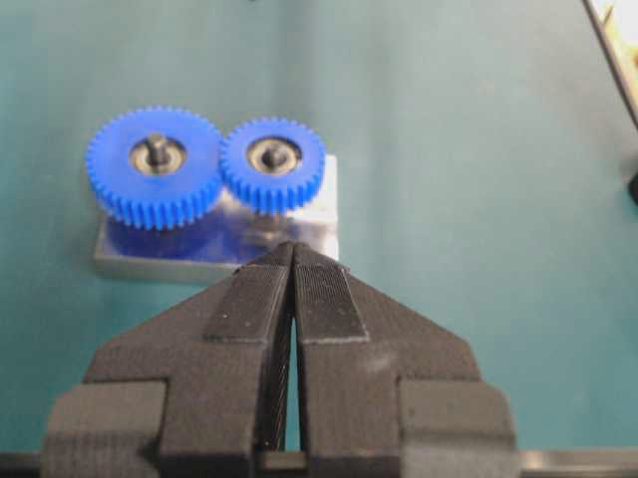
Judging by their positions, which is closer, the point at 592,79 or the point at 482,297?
the point at 482,297

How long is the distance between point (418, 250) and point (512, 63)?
22.7 cm

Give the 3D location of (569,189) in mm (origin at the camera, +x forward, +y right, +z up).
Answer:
(449, 186, 32)

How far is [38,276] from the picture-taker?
362mm

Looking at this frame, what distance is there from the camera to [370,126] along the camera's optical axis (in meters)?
0.467

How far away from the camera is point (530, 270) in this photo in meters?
0.402

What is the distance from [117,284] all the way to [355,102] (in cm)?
22.8

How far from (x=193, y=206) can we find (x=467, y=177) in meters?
0.208

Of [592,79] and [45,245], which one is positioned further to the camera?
[592,79]

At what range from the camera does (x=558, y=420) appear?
1.123 ft

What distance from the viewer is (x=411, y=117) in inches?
18.83

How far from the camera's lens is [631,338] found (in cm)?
37.9

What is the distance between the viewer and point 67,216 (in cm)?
38.9

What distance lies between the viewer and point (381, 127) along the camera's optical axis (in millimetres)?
468

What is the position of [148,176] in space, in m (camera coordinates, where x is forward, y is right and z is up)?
(0.332, -0.083, 0.031)

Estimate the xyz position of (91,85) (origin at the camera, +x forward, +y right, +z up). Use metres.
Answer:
(0.462, -0.158, 0.109)

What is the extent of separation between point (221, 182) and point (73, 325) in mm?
113

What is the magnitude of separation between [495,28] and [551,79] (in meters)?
0.074

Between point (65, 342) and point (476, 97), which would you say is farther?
point (476, 97)

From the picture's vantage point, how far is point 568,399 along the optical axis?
0.350 metres

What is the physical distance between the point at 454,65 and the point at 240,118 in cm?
19.0
